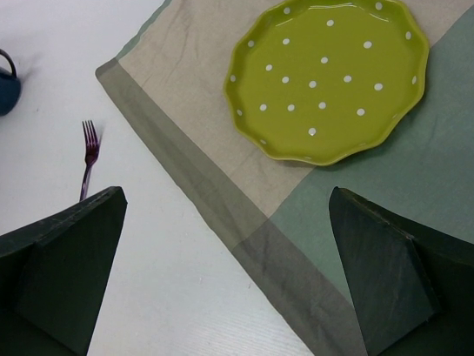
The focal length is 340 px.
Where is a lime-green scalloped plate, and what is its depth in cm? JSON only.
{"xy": [328, 73], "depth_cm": 34.1}
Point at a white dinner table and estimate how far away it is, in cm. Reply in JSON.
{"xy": [63, 34], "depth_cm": 58.5}
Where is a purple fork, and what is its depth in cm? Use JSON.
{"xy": [87, 156], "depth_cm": 46.7}
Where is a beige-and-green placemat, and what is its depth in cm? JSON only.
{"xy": [202, 51], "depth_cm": 42.7}
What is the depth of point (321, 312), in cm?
28.4
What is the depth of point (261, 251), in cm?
32.0
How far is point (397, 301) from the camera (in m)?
0.09
